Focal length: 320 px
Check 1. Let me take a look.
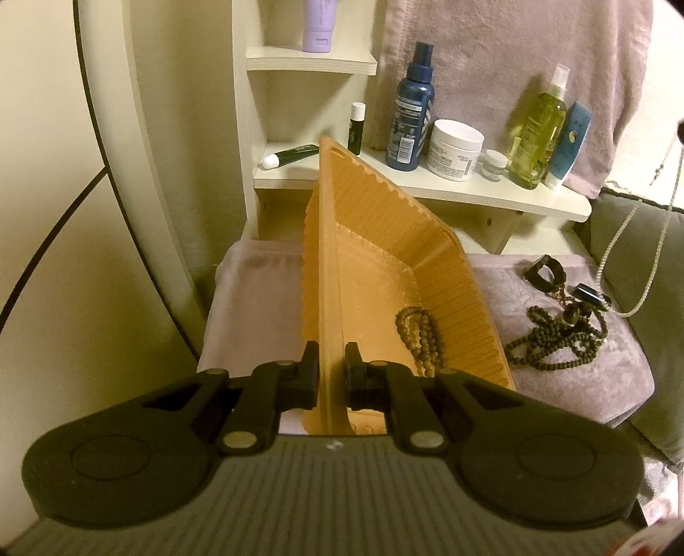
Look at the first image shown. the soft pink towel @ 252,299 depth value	33.5 cm.
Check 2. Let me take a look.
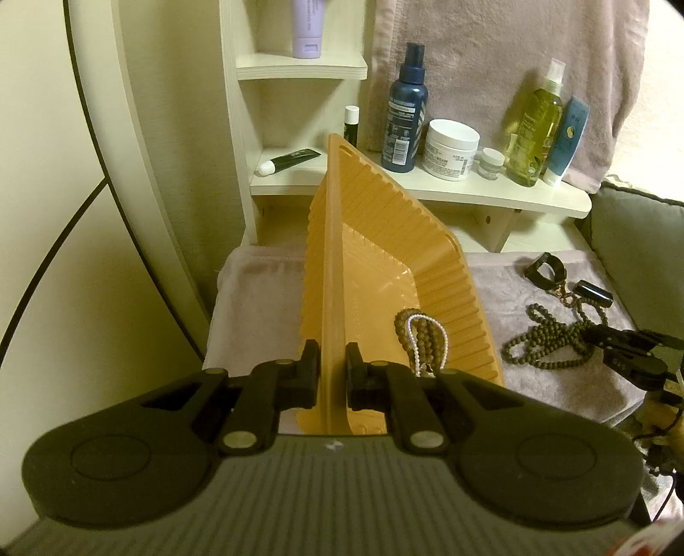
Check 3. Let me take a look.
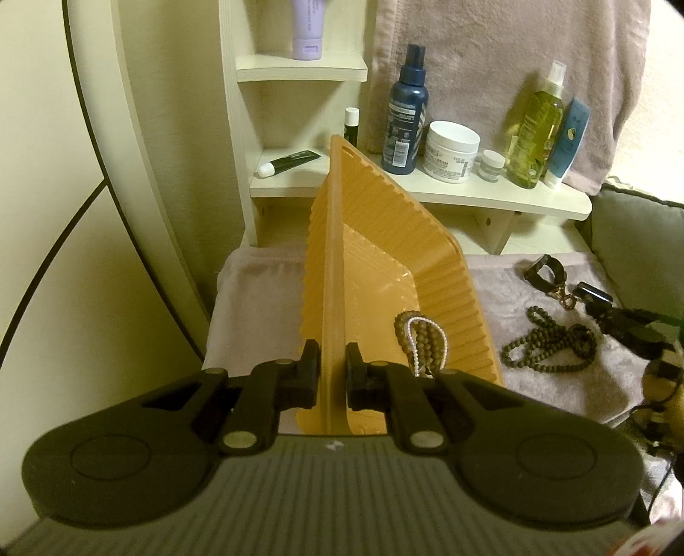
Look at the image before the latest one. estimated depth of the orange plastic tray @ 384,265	34.2 cm.
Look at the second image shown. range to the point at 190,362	64.6 cm.
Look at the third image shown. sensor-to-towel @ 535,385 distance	28.5 cm.
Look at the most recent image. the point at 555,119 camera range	29.8 cm.
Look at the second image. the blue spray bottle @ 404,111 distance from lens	30.5 cm.
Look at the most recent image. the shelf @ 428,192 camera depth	34.3 cm.
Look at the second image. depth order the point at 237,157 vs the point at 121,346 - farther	The point at 121,346.
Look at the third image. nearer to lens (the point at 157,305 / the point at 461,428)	The point at 461,428.
